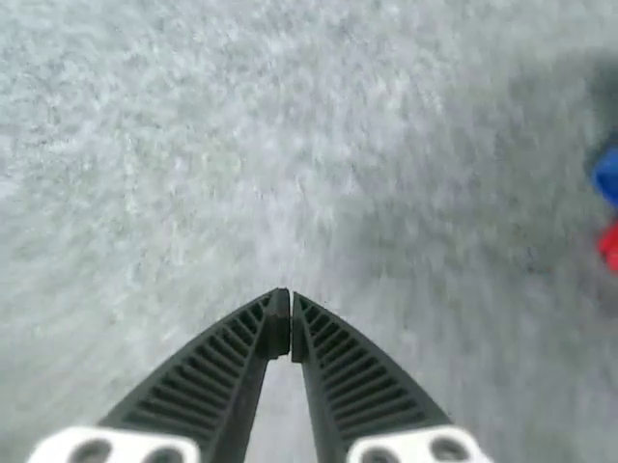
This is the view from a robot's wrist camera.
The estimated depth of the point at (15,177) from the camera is 21.6 centimeters.
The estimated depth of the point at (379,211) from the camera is 19.3 centimeters.
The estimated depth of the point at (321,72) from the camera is 20.3 centimeters.
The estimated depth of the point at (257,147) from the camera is 20.3 centimeters.
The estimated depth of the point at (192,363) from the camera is 9.6 centimeters.
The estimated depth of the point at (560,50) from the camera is 19.1 centimeters.
